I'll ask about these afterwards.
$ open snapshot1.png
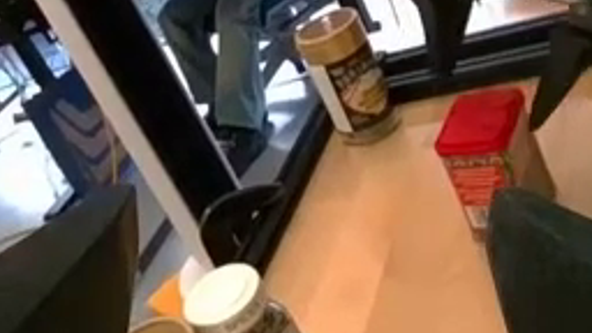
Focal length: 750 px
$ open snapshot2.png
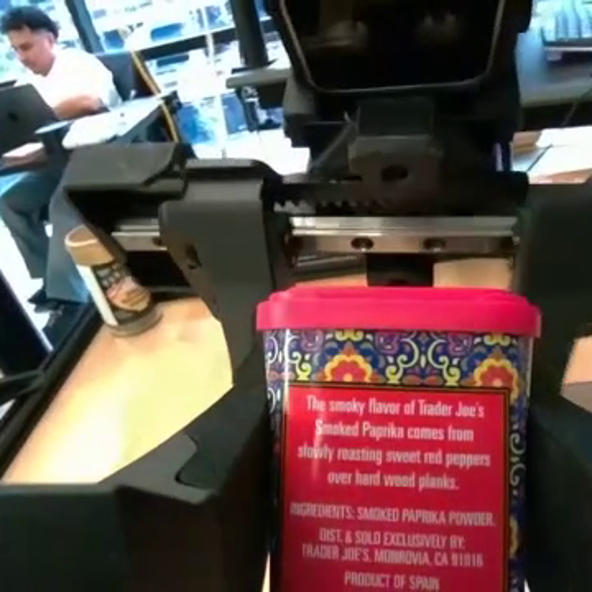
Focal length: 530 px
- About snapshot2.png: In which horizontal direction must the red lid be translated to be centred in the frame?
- Left.
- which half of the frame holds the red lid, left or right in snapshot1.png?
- Right.
